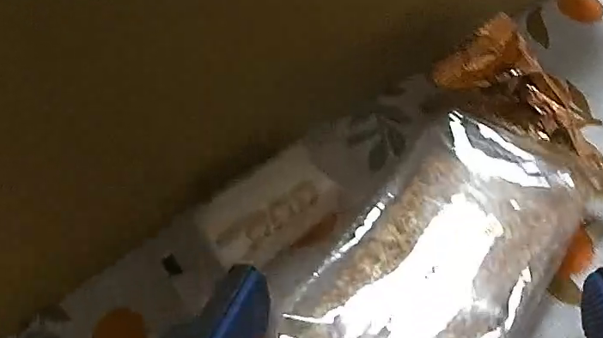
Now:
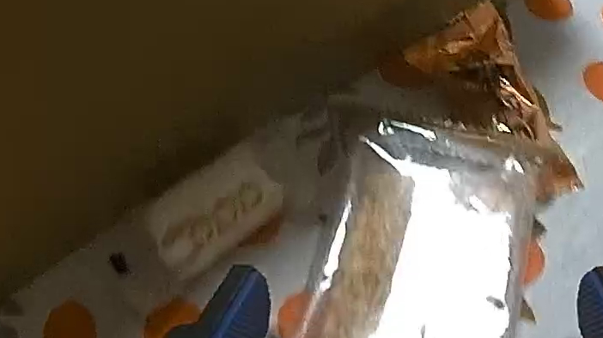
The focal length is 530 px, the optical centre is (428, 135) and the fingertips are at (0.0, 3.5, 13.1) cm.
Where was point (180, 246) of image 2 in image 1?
[236, 247]
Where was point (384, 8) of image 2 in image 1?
[428, 12]
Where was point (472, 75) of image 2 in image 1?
[502, 88]
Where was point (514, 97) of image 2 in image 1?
[547, 103]
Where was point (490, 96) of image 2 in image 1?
[523, 104]
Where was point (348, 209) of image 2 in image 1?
[379, 208]
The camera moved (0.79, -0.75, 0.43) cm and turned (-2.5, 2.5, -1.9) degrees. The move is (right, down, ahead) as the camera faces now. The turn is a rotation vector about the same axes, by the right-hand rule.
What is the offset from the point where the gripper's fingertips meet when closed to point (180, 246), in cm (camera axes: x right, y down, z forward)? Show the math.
Match in image 1: (236, 247)
Lens distortion: too large to triangulate
Depth by eye ≈ 12.6 cm
Right of the camera ≈ -6.5 cm
Down from the camera ≈ 2.9 cm
From the fingertips = (right, down, depth) - fingertips = (-6.5, 2.9, 12.6) - (0.0, 3.5, 13.1) = (-6.5, -0.6, -0.5) cm
Would closing now pinch that exact spot? no
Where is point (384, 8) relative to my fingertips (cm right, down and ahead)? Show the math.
Match in image 1: (428, 12)
Lens distortion: too large to triangulate
Depth by eye ≈ 15.7 cm
Right of the camera = (x - centre x) × depth / focal length = (384 - 428) × 15.7 / 530 = -1.3 cm
Down from the camera = (y - centre y) × depth / focal length = (8 - 135) × 15.7 / 530 = -3.8 cm
From the fingertips = (right, down, depth) - fingertips = (-1.3, -3.8, 15.7) - (0.0, 3.5, 13.1) = (-1.3, -7.3, 2.6) cm
Would closing now pinch that exact spot? no
